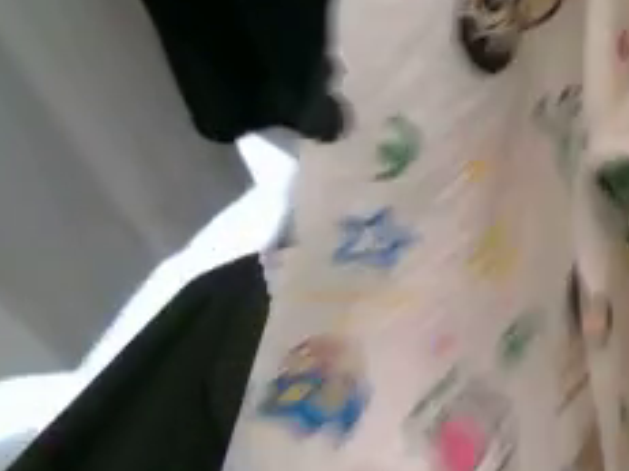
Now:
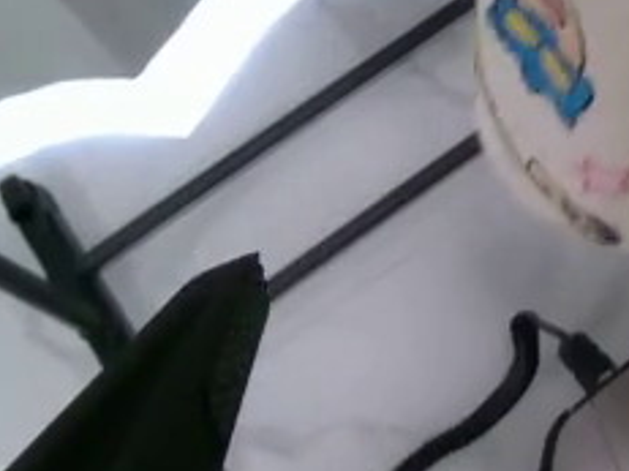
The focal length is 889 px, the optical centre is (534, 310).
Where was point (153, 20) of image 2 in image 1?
[93, 318]
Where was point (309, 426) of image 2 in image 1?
out of view
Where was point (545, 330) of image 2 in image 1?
out of view
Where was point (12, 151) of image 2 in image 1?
out of view
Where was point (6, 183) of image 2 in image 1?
out of view
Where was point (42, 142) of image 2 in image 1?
out of view
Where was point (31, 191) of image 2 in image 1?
out of view
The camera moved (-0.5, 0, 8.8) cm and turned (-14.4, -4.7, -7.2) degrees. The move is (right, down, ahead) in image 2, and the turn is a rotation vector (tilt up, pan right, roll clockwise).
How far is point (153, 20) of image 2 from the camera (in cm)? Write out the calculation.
In image 1: (93, 318)
Lens distortion: small
Without the rotation = (93, 318) rotated by (14.4, 4.7, 7.2) degrees = (183, 43)
Shift in x = 183 - 153 = 30 px
Pixels from centre = 183 - 534 = -351 px
Depth = (focal length * move right - pixels from centre * move ahead) / shift = (889 * (-0.5) - (-351) * 8.8) / 30 = (-444.5 - (-3088.8)) / 30 = 2644.3 / 30 = 88.1 cm
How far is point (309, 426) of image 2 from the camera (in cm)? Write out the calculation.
In image 1: out of view, so can't triangulate
Depth by eye ~ 78.8 cm
